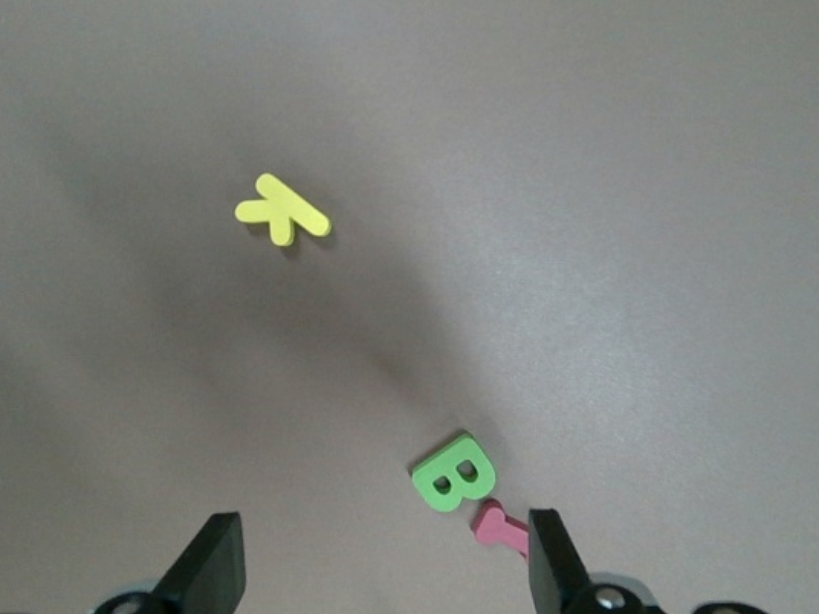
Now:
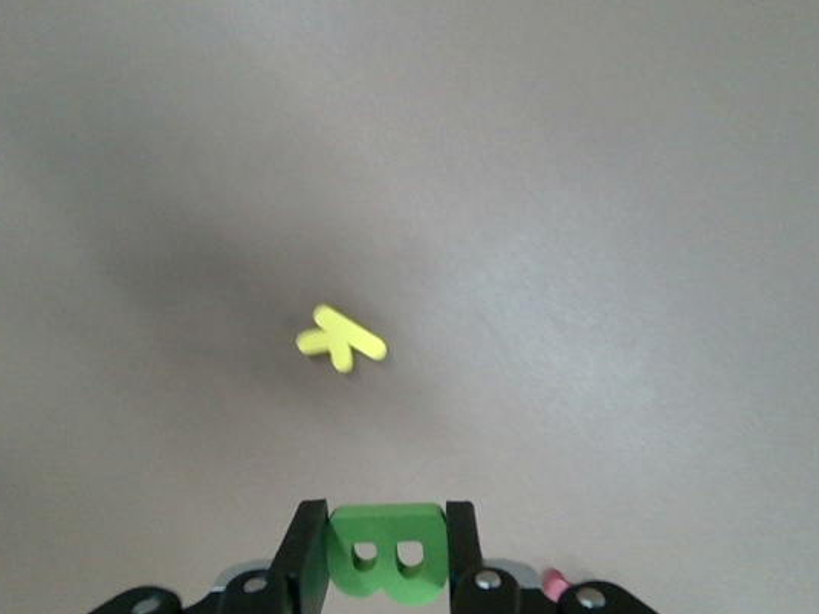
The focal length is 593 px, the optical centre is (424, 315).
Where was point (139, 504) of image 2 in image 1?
[53, 373]
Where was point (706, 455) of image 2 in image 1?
[677, 384]
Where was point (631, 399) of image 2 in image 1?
[597, 311]
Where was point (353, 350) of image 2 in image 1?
[295, 225]
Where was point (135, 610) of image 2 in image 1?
on the gripper
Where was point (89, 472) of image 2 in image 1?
[3, 333]
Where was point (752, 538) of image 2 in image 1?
[722, 484]
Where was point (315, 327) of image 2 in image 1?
[257, 198]
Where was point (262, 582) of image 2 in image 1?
on the gripper
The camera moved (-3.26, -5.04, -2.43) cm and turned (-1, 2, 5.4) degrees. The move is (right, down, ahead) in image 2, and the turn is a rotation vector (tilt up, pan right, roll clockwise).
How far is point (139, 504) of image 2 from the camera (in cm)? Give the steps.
Match in image 1: (53, 373)
Lens distortion: small
With the camera's turn undone = (53, 373) rotated by (1, -2, -5.4) degrees = (31, 400)
Disparity in x = 31 - 139 = -108 px
Pixels from centre = 31 - 424 = -393 px
Depth = (focal length × move right - pixels from centre × move ahead) / disparity = (593 × (-3.26) - (-393) × (-2.43)) / (-108) = (-1933.18 - 954.99) / (-108) = -2888.17 / (-108) = 26.7 cm
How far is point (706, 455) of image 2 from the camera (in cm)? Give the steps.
Match in image 1: (677, 384)
Lens distortion: small
With the camera's turn undone = (677, 384) rotated by (1, -2, -5.4) degrees = (657, 350)
Disparity in y = 350 - 455 = -105 px
Pixels from centre = 350 - 315 = 35 px
Depth = (focal length × move down - pixels from centre × move ahead) / disparity = (593 × (-5.04) - 35 × (-2.43)) / (-105) = (-2988.72 - (-85.05)) / (-105) = -2903.67 / (-105) = 27.7 cm
